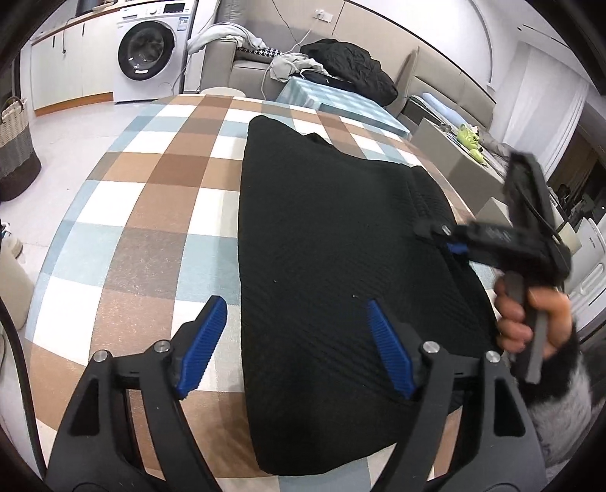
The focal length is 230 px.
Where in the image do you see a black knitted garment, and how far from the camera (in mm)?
(333, 246), 210 mm

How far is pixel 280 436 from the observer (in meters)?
0.109

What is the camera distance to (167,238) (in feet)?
0.650

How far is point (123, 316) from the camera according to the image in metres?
0.140

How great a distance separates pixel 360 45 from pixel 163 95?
204.5 centimetres

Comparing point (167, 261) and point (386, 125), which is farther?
point (386, 125)

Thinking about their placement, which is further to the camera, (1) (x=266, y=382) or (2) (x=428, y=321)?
(2) (x=428, y=321)

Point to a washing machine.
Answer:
(148,49)

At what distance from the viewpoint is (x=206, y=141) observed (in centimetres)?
32.0

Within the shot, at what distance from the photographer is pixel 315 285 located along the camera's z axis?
0.589ft

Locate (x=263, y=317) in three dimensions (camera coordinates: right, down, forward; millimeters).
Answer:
(-21, 53, 151)

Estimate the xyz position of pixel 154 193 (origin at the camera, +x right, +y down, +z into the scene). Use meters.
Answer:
(-0.158, -0.051, 0.227)

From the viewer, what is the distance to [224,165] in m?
0.292

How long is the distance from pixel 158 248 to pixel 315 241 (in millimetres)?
145

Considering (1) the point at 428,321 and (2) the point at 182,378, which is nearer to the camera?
(2) the point at 182,378

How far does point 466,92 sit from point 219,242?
12.356 feet

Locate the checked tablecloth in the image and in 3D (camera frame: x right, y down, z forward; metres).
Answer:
(151, 197), at (-0.160, -0.046, 0.223)

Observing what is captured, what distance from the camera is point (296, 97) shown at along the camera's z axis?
1.123 metres

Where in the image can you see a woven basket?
[14, 151]

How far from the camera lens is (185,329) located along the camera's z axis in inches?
3.23

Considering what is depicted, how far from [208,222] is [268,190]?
7.0 centimetres
